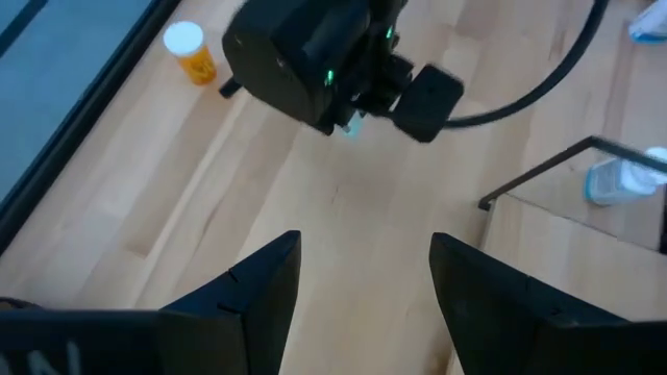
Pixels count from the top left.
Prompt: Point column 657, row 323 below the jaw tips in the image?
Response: yes

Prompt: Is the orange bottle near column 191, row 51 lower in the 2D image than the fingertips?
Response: no

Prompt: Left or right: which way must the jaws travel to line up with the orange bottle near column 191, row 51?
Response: left

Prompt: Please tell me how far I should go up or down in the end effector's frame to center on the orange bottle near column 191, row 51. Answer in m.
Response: 0.074 up

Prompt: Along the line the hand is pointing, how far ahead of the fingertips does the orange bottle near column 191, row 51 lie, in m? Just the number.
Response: 0.324

